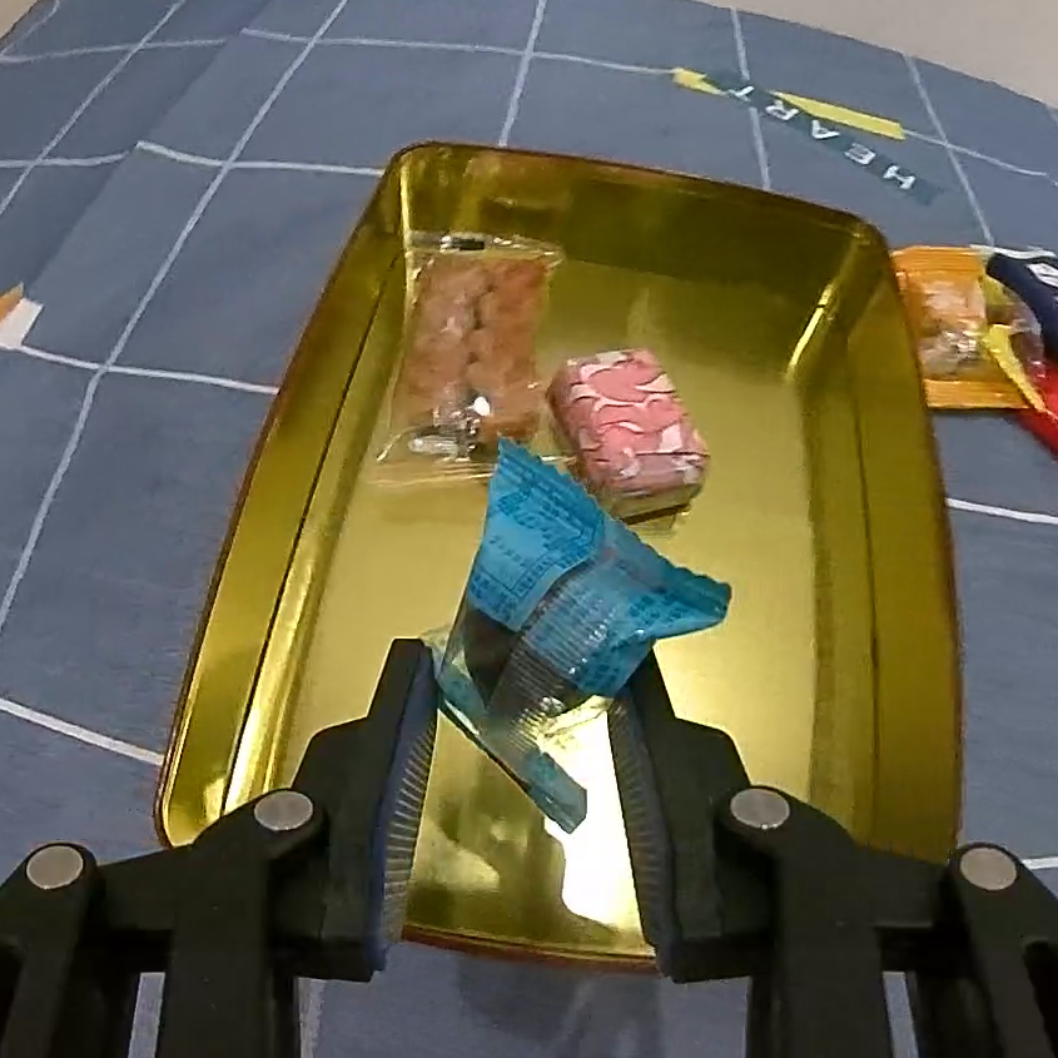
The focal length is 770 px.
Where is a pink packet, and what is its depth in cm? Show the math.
Location: (629, 432)
Endpoints: (587, 357), (667, 513)
Size in pixels = √((667 − 587)² + (513 − 357)²) = 175 px
True size ≈ 5.3 cm
Depth = focal length × true size / size in pixels = 770 × 5.3 / 175 = 23.3 cm
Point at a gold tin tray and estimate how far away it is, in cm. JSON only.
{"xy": [904, 620], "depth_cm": 19.6}
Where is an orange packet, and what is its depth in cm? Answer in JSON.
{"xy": [948, 326], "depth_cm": 25.7}
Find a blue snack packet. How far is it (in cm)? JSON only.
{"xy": [566, 607], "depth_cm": 10.7}
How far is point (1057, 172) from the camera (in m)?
0.38
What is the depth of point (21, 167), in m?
0.33
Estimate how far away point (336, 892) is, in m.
0.07
